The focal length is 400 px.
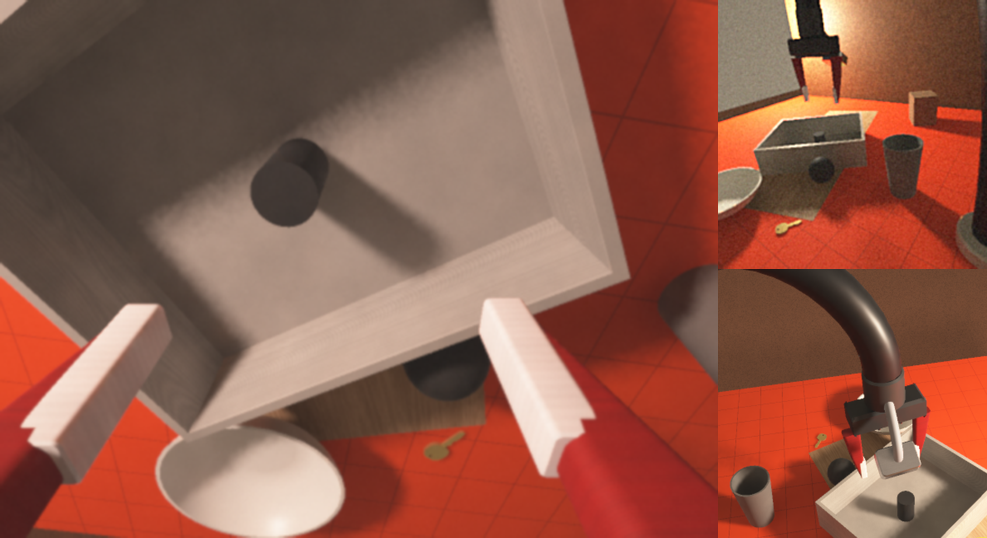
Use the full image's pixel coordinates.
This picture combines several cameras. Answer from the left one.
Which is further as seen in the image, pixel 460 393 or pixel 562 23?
pixel 460 393

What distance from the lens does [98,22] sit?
178mm

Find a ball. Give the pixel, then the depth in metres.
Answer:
(450, 370), 0.230 metres

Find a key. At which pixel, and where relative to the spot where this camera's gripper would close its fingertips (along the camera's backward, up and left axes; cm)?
[441, 448], offset (-24.1, -14.2, -8.0)

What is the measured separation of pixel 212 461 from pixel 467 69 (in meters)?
0.366

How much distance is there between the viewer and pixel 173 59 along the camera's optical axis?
0.200m

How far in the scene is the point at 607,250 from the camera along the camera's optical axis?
172mm

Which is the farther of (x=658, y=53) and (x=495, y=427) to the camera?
(x=495, y=427)

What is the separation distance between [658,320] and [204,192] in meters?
0.313

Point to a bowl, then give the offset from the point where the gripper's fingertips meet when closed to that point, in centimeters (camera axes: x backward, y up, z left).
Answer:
[252, 479], offset (-26.7, -18.5, 9.0)

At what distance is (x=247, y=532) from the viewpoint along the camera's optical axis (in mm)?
357

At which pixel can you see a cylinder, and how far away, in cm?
[291,182], 17.8 cm

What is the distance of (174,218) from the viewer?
0.244m

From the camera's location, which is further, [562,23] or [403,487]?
[403,487]

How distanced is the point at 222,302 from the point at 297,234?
0.252ft

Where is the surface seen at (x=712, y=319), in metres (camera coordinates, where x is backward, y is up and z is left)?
(-0.221, -0.028, -0.198)

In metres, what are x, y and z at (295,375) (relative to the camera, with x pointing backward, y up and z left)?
(-0.235, -0.064, 0.038)

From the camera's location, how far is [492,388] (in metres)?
0.311

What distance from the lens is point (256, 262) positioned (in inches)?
10.13

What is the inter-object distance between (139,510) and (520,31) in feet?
1.714

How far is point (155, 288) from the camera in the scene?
26.5 centimetres

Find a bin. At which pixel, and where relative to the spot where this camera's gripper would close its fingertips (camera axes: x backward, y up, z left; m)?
[392, 226], offset (-0.139, 0.039, -0.030)
